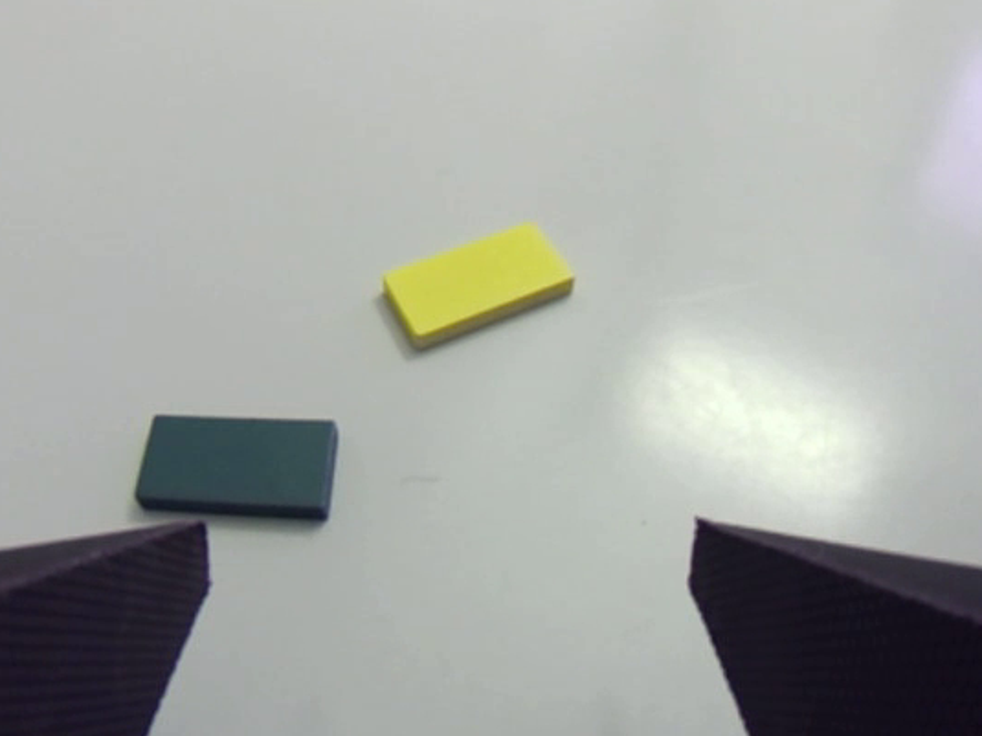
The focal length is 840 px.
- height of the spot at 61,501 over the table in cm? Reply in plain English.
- It's 0.0cm up.
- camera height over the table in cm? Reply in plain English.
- It's 15.5cm up.
